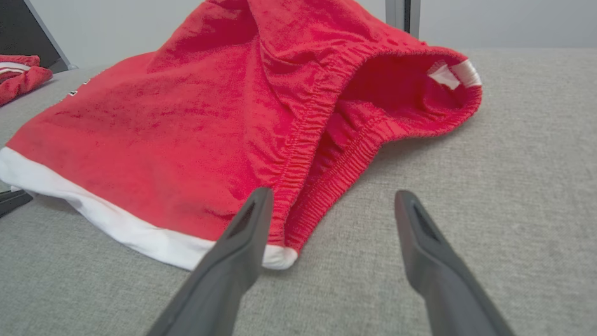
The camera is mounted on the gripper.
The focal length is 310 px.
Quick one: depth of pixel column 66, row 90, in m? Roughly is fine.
Around 0.43 m.
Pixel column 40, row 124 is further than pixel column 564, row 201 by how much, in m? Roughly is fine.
Around 0.09 m.
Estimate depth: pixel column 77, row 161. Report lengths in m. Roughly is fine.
Around 0.21 m.
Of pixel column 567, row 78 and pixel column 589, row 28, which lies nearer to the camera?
Pixel column 567, row 78.
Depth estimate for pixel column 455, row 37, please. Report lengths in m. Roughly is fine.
Around 0.56 m.
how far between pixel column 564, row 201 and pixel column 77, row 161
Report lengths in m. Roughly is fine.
Around 0.28 m.
